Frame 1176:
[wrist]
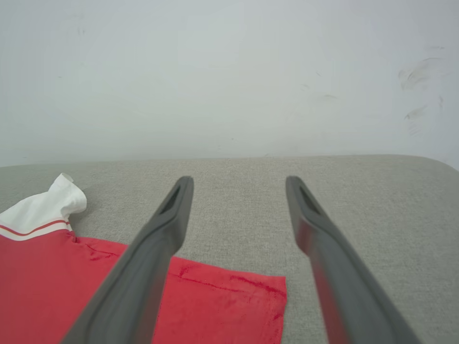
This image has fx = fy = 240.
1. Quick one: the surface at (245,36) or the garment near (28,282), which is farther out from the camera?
the surface at (245,36)
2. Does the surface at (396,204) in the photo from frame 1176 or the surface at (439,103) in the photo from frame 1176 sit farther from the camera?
the surface at (439,103) in the photo from frame 1176
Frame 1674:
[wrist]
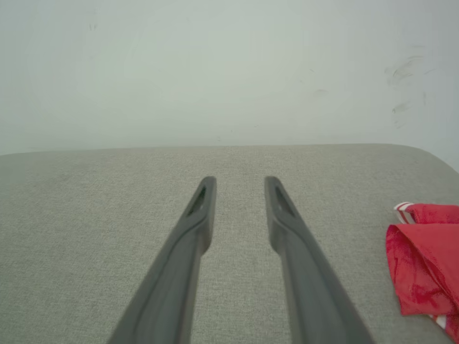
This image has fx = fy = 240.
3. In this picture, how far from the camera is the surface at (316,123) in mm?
626 mm
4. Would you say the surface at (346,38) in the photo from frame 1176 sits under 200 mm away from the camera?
no
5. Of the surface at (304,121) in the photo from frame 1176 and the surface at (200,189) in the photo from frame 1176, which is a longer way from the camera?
the surface at (304,121) in the photo from frame 1176
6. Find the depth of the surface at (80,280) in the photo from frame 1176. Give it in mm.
264 mm
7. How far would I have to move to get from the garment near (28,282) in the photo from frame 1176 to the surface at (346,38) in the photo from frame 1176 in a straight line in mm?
654 mm
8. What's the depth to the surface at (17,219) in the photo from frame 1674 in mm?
349 mm
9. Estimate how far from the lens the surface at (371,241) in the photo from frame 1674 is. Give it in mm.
265 mm
